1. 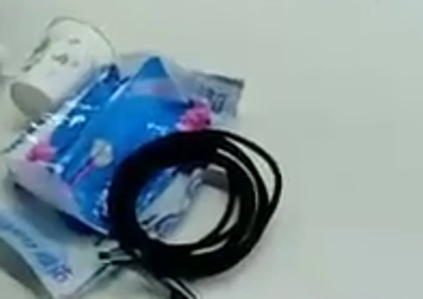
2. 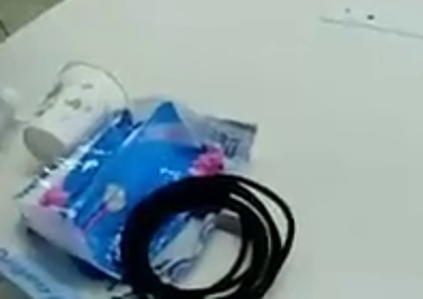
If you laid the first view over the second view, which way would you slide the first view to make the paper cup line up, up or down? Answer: down
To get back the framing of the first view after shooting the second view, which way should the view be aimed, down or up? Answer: down
